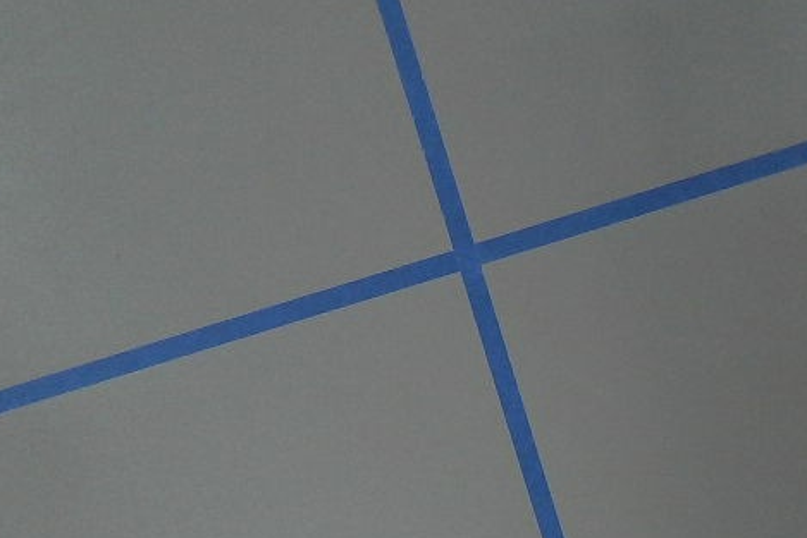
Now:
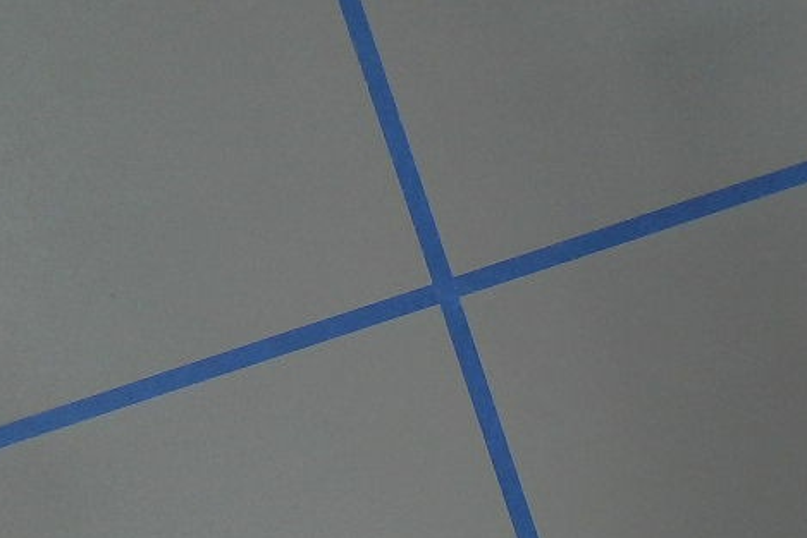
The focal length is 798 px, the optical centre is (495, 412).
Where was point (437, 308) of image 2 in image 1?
[457, 276]
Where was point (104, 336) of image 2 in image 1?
[108, 298]
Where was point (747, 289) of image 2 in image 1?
[778, 263]
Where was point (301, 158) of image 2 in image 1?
[319, 116]
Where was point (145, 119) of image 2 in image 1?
[155, 71]
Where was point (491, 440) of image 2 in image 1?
[510, 415]
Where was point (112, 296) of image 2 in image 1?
[118, 256]
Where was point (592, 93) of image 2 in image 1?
[623, 55]
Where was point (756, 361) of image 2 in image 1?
[785, 338]
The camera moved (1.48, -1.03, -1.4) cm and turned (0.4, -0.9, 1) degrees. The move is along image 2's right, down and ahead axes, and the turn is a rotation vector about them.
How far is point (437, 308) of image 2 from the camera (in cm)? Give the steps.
Same point in image 1: (457, 276)
Lens distortion: small
With the camera's turn undone = (457, 276) rotated by (-0.4, 0.9, -1) degrees = (467, 282)
Shift in x = 467 - 437 = 30 px
Pixels from centre = 467 - 495 = -28 px
Depth = (focal length * move right - pixels from centre * move ahead) / shift = (798 * 1.48 - (-28) * (-1.4)) / 30 = (1181.04 - 39.2) / 30 = 1141.84 / 30 = 38.1 cm
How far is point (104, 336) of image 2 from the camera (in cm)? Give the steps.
Same point in image 1: (108, 298)
Lens distortion: small
With the camera's turn undone = (108, 298) rotated by (-0.4, 0.9, -1) degrees = (122, 311)
Shift in y = 311 - 336 = -25 px
Pixels from centre = 311 - 412 = -101 px
Depth = (focal length * move down - pixels from centre * move ahead) / shift = (798 * (-1.03) - (-101) * (-1.4)) / (-25) = (-821.94 - 141.4) / (-25) = -963.34 / (-25) = 38.5 cm
